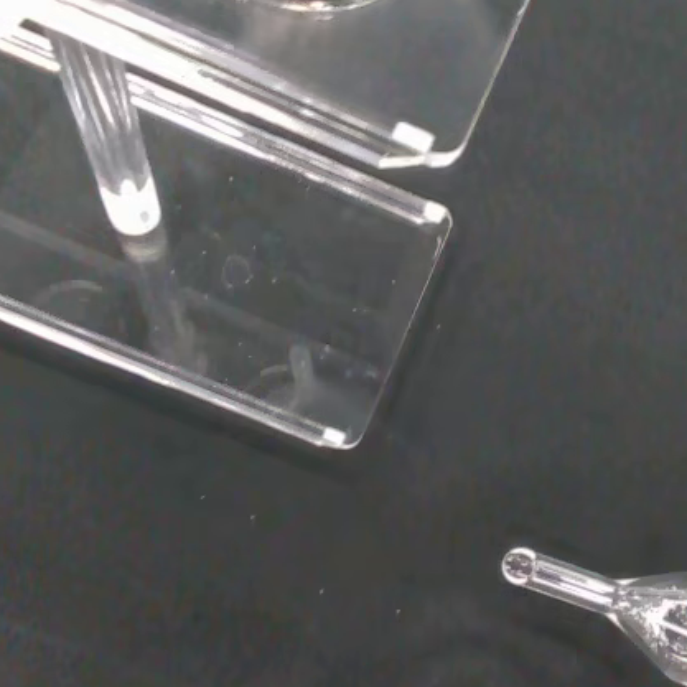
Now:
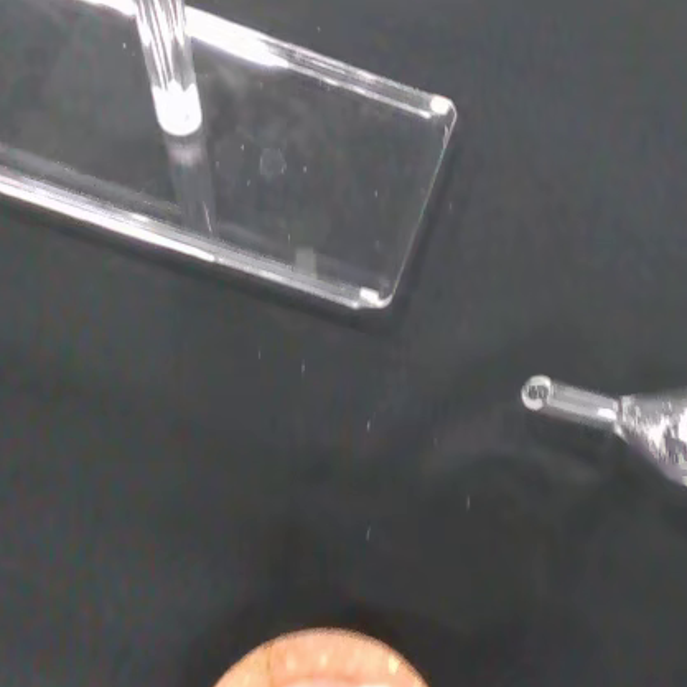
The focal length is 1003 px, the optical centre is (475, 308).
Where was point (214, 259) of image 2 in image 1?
[165, 382]
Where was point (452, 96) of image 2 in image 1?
[448, 202]
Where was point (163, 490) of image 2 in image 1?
[74, 662]
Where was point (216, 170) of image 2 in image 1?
[172, 279]
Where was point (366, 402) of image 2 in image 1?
[321, 563]
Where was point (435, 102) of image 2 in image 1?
[429, 209]
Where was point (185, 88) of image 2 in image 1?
[140, 187]
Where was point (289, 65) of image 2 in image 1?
[266, 156]
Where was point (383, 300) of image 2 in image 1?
[350, 442]
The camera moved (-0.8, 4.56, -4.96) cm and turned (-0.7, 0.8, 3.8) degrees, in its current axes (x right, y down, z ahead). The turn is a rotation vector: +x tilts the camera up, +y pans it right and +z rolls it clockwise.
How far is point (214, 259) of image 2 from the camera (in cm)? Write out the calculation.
Same point in image 1: (165, 382)
Lens distortion: small
Corrected for the turn = (165, 382) rotated by (0.7, -0.8, -3.8) degrees = (155, 391)
Shift in y = 391 - 259 = 132 px
Pixels from centre = 391 - 308 = 83 px
Depth = (focal length · move down - pixels from centre · move ahead) / shift = (1003 · 4.56 - 83 · (-4.96)) / 132 = (4573.68 - (-411.68)) / 132 = 4985.36 / 132 = 37.8 cm
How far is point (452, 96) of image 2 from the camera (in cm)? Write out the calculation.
Same point in image 1: (448, 202)
Lens distortion: small
Corrected for the turn = (448, 202) rotated by (0.7, -0.8, -3.8) degrees = (427, 192)
Shift in y = 192 - 96 = 96 px
Pixels from centre = 192 - 308 = -116 px
Depth = (focal length · move down - pixels from centre · move ahead) / shift = (1003 · 4.56 - (-116) · (-4.96)) / 96 = (4573.68 - 575.36) / 96 = 3998.32 / 96 = 41.6 cm
